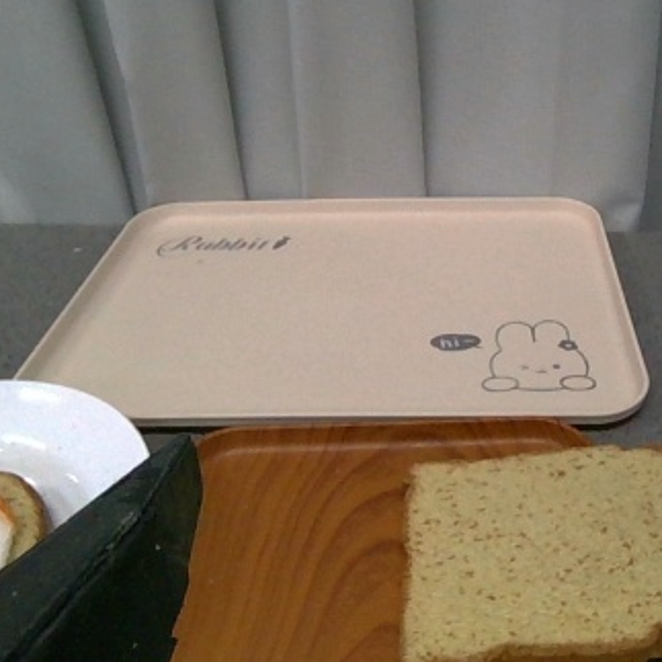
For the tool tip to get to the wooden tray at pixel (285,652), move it 7.9 centimeters to the left, 24.1 centimeters down and 14.0 centimeters forward.
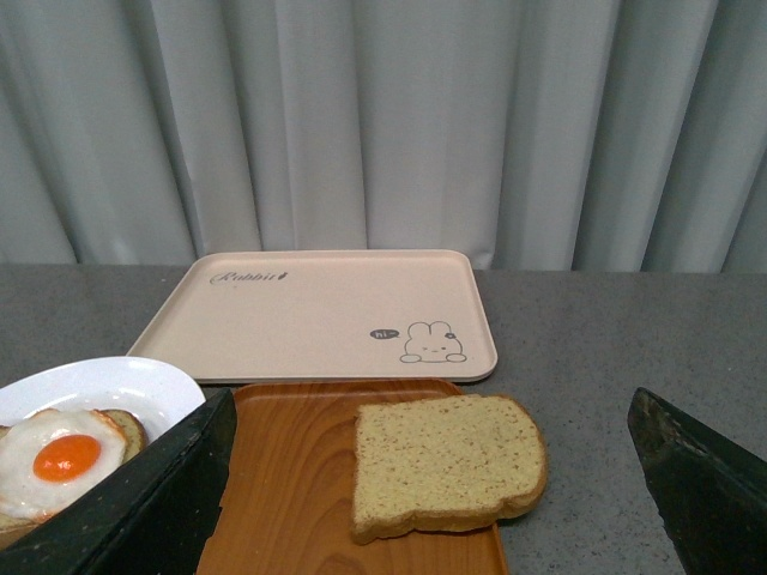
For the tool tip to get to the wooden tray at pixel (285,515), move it 7.9 centimeters to the left, 24.1 centimeters down and 14.0 centimeters forward.
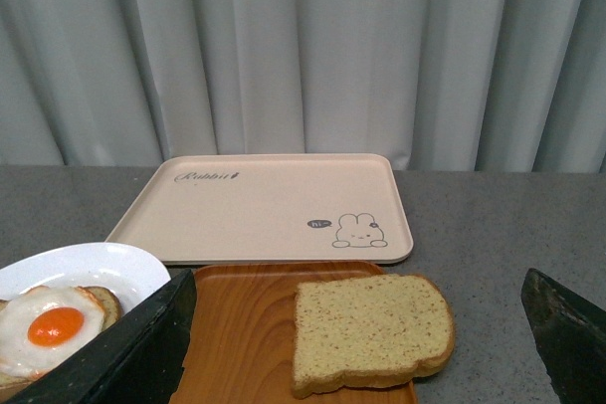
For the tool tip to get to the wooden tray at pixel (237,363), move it 8.1 centimeters to the left, 24.1 centimeters down and 15.1 centimeters forward.
